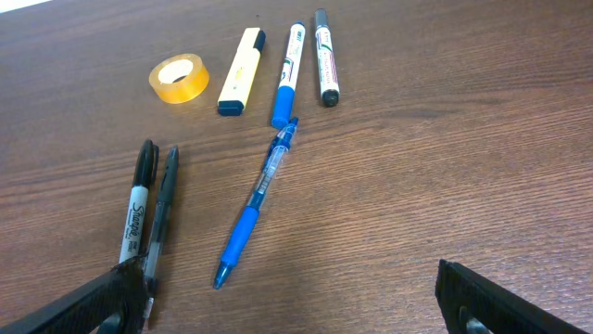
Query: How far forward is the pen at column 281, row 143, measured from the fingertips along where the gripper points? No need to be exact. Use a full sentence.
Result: Looking down the gripper's axis, the fingertips are behind the pen at column 281, row 143 by 154 mm.
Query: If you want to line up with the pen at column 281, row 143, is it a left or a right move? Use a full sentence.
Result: The pen at column 281, row 143 is positioned to the gripper's left.
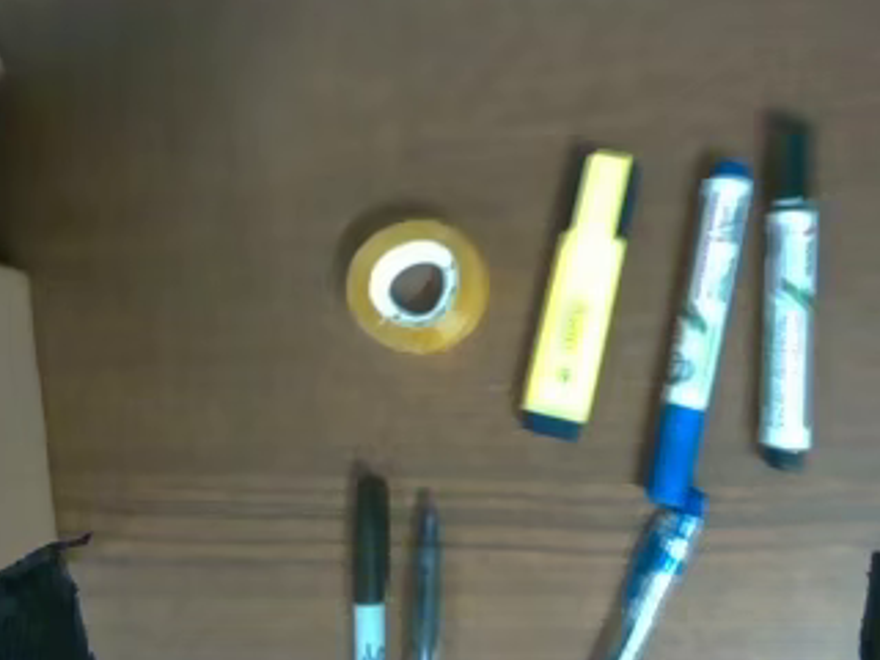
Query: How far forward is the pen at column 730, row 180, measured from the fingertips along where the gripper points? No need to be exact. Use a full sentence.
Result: Looking down the gripper's axis, the fingertips are behind the pen at column 730, row 180 by 271 mm.
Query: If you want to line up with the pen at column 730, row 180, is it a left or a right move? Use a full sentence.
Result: The pen at column 730, row 180 is positioned to the gripper's right.
